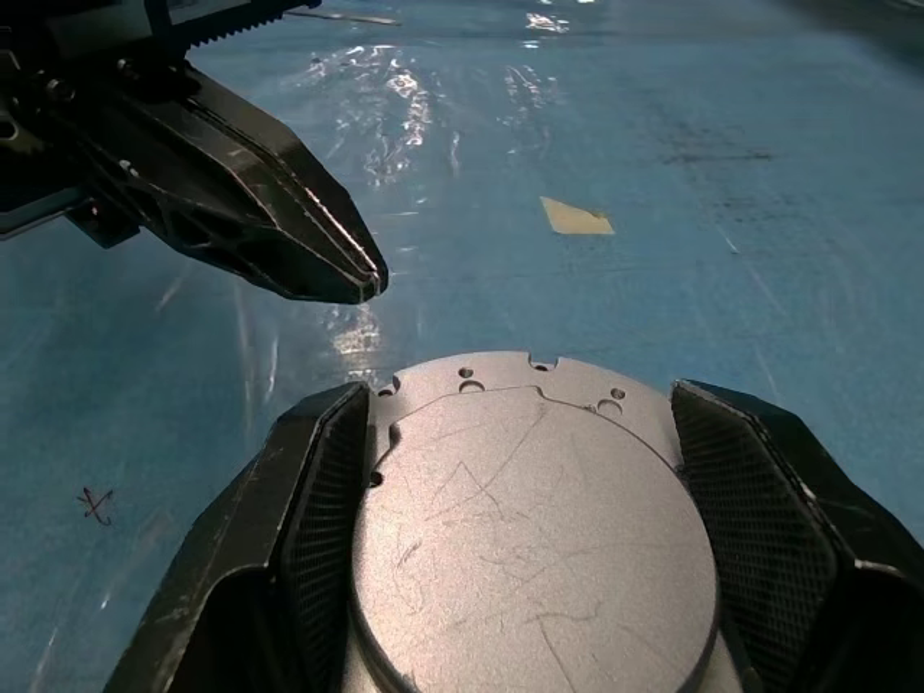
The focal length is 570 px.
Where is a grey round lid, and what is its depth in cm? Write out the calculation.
Location: (534, 556)
Endpoints: (358, 523), (700, 521)
Size in pixels = √((700 − 358)² + (523 − 521)²) = 342 px
Physical size ≈ 4.9 cm
Depth = focal length × physical size ÷ size in pixels = 570 × 4.9 ÷ 342 = 8.2 cm
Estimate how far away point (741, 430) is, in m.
0.08
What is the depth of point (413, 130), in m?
0.29
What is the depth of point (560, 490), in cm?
8.5
